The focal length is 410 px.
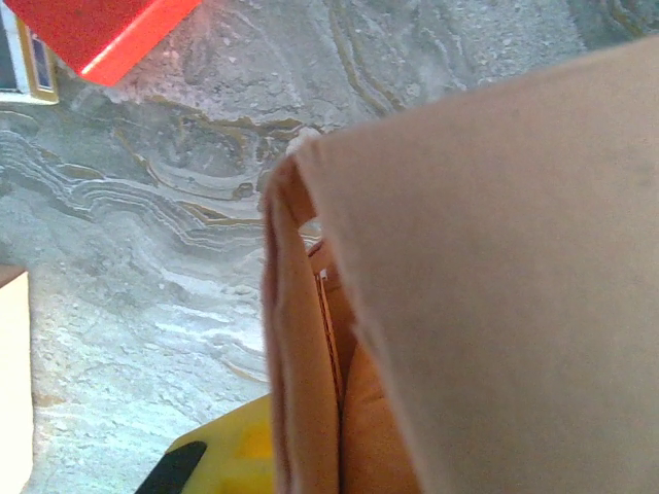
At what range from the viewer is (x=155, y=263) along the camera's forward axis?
17.8cm

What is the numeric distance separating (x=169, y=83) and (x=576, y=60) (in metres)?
0.180

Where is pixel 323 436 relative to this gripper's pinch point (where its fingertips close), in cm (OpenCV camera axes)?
(-0.3, -0.5, -2.9)

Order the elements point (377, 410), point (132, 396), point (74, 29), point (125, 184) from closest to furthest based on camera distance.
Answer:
point (377, 410) → point (74, 29) → point (125, 184) → point (132, 396)

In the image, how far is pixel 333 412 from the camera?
0.072 metres

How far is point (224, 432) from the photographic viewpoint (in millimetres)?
65

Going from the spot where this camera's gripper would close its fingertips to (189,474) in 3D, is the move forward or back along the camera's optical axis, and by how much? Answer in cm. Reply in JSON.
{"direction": "back", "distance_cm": 3.8}

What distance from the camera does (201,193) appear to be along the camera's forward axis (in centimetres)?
17.4

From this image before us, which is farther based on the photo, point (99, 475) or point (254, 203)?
point (99, 475)

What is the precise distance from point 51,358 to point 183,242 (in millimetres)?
81

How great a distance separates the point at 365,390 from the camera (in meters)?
0.081

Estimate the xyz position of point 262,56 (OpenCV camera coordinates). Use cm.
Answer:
(-3.0, -7.8, 16.4)

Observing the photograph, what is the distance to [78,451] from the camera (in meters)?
0.195

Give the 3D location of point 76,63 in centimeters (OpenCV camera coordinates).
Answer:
(-8.3, -5.9, 12.8)

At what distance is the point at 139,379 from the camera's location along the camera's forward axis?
19.1 centimetres

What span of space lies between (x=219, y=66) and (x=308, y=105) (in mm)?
39

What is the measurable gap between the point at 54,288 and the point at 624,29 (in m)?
0.286

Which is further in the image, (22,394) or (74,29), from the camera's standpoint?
(22,394)

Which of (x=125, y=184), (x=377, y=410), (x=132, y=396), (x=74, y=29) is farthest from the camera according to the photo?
(x=132, y=396)

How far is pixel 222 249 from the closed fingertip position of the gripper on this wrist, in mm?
109

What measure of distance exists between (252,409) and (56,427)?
17.3 centimetres

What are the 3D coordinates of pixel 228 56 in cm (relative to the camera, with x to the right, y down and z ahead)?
(-4.3, -7.7, 16.2)

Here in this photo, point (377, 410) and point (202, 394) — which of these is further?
point (202, 394)

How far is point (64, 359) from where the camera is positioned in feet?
0.597

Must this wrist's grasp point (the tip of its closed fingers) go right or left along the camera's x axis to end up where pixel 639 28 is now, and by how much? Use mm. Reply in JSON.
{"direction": "right", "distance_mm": 144}

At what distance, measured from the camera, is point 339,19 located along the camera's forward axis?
166 millimetres
